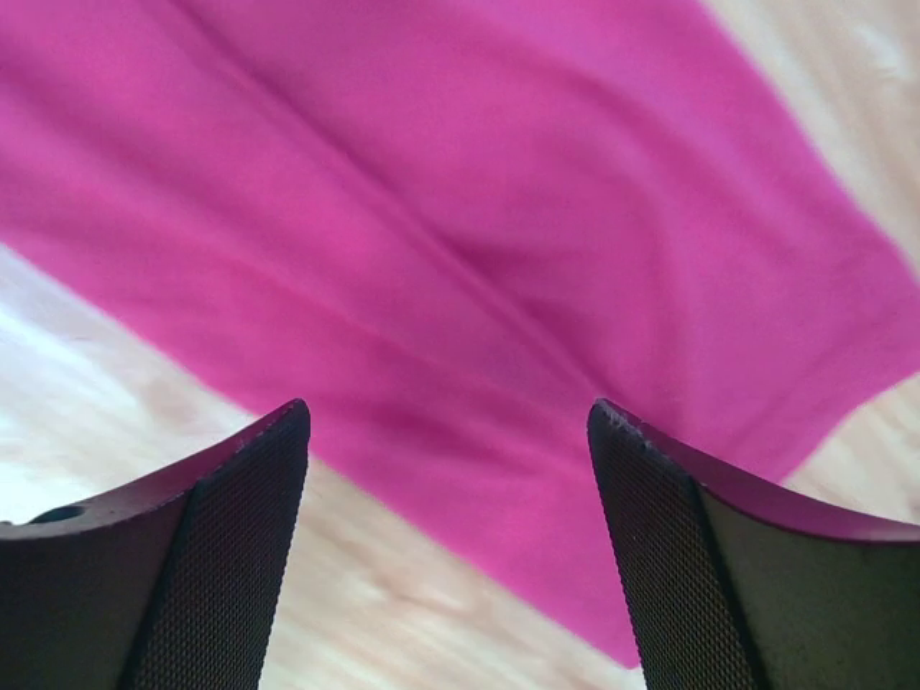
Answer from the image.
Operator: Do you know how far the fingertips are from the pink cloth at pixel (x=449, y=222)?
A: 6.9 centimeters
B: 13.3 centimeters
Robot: A
